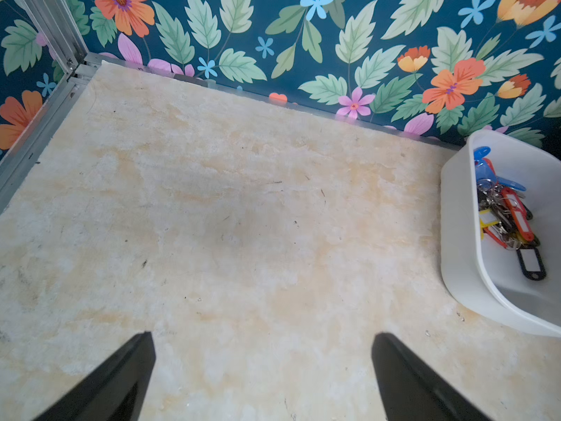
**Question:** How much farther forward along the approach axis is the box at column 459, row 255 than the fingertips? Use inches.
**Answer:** 6.3 in

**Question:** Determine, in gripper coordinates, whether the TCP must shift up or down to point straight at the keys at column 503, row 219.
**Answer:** down

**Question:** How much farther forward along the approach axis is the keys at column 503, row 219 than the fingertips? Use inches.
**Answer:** 9.6 in

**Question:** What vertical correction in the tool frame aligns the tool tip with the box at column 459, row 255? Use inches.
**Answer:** down: 3.1 in

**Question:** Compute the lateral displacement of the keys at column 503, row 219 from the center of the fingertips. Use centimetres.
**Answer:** right: 34.6 cm

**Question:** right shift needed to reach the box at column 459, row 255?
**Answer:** yes

